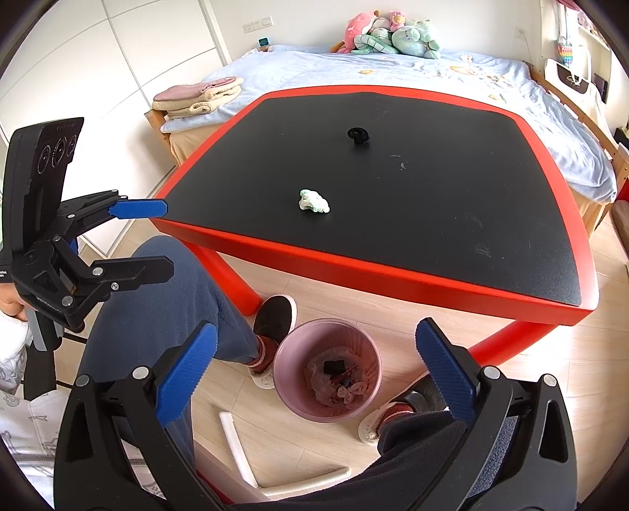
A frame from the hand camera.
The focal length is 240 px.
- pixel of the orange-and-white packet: not visible
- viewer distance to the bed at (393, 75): 70.2 cm
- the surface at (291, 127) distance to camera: 41.0 cm
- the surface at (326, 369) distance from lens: 57.6 cm
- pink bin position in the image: (293, 354)
